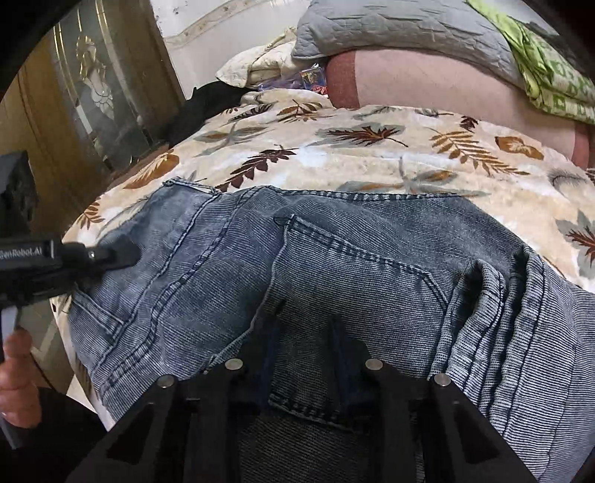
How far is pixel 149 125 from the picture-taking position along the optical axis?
790 mm

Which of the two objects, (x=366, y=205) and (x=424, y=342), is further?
(x=366, y=205)

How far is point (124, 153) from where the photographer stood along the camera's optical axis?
0.739 meters

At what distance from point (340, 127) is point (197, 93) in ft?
1.869

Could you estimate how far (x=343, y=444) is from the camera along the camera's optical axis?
0.073 meters

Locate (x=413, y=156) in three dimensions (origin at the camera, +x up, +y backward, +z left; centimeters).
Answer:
(13.4, -24.2, -14.3)

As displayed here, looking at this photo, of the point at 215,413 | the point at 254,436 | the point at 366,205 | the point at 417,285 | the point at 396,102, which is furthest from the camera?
the point at 396,102

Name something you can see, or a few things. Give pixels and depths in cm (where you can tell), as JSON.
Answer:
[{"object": "wooden glass-front cabinet", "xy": [86, 93]}, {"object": "blanket", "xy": [372, 156], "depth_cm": 25.4}, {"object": "pants", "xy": [335, 253], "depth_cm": 13.3}]

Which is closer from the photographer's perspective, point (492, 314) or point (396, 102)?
point (492, 314)

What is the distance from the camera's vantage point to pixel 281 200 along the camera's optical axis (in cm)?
15.4

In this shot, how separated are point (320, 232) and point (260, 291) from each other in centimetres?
5.0

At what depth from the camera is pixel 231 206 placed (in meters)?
0.159

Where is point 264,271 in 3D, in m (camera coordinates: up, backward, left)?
(-0.006, -0.126, 0.020)

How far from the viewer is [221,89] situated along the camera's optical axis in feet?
1.817

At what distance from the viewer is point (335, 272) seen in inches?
5.00

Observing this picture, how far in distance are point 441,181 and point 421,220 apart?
0.335ft

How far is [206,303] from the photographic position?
11.5 centimetres

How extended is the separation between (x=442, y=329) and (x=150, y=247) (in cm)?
20.3
